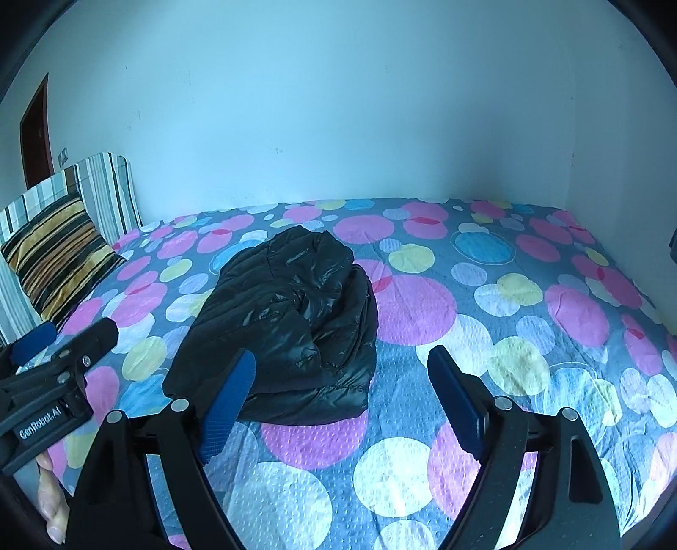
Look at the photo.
From the look of it, the jacket seen at (287, 321) is 20.7 centimeters from the camera.
The jacket seen at (287, 321) lies at a distance from pixel (138, 150) of about 117.2 centimeters.
Between pixel (311, 314) and pixel (400, 356), the greater distance from the camera belongs to pixel (400, 356).
Measured from the camera, pixel (138, 150) is 75.6 centimeters away.
distance from pixel (311, 314) to pixel (545, 412) is roughly 30.7 centimeters
The Euclidean distance from pixel (400, 356) to pixel (506, 170) measures 79.1 centimeters.
Pixel (389, 449) lies at roughly 22.3 centimeters from the camera.
